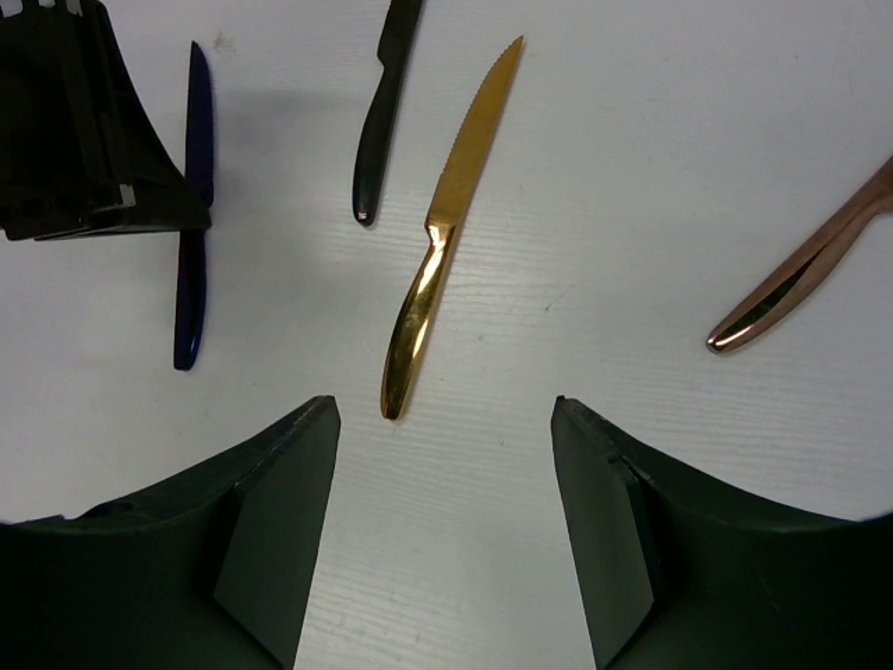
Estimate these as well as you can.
How far does the camera sit from the gold serrated metal knife in centimeters? Answer in a sentence. The camera is separated from the gold serrated metal knife by 28.7 cm.
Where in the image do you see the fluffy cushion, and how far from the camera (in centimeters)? I can't tell, because I don't see any fluffy cushion.
hmm, the slim copper metal utensil @ [809, 264]... left of my hand or right? Answer in a sentence. The slim copper metal utensil @ [809, 264] lies to the gripper's right.
